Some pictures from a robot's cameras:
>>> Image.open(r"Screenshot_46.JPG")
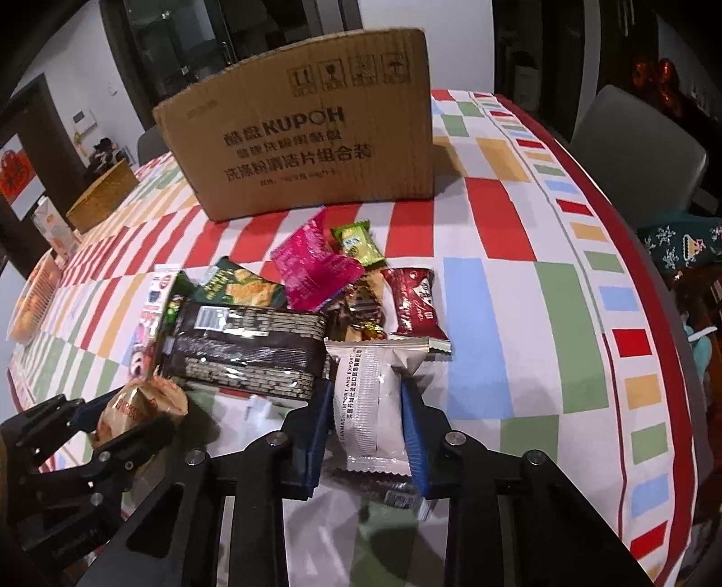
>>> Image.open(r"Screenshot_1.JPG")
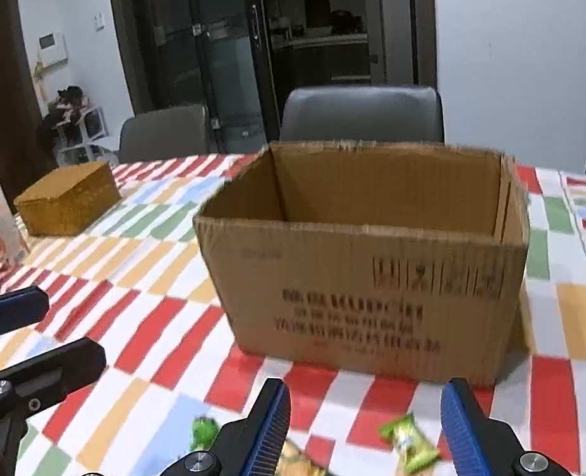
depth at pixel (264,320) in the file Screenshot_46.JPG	15.8cm
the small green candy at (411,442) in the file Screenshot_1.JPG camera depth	24.1cm
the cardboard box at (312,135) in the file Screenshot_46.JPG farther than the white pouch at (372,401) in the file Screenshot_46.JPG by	7.3cm
